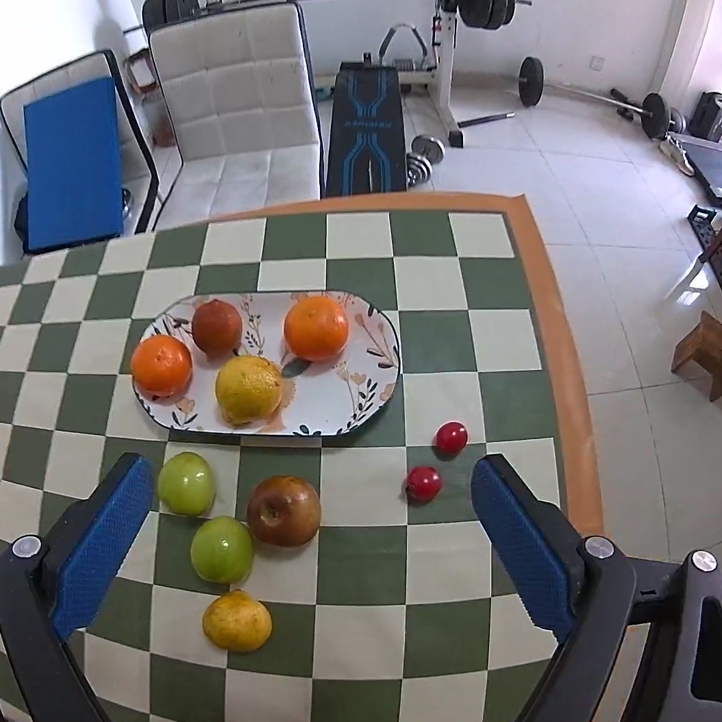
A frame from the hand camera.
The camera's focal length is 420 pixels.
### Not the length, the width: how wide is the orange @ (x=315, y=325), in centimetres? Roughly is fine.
6 centimetres

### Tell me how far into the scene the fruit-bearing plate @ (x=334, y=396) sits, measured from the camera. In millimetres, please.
411 millimetres

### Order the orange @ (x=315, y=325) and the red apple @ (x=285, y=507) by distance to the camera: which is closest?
the red apple

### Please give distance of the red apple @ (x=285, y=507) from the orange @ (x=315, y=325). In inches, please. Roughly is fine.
7 inches

